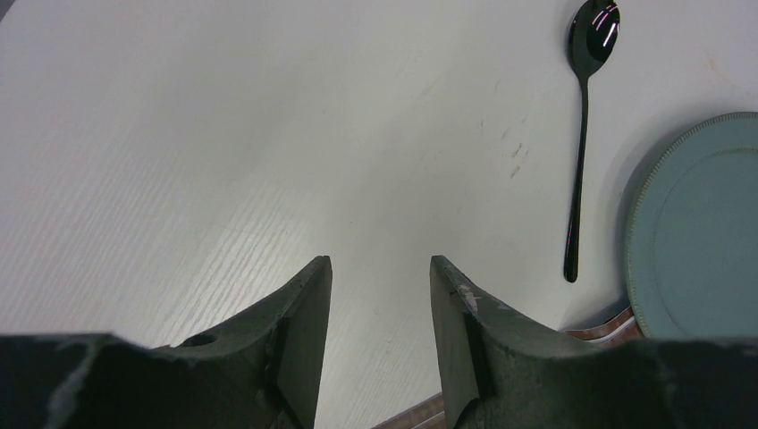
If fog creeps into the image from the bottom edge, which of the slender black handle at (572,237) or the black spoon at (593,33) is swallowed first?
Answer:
the slender black handle
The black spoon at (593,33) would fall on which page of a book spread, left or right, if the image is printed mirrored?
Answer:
left
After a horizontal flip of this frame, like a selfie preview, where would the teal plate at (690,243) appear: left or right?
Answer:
left
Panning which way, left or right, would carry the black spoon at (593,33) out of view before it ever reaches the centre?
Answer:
left
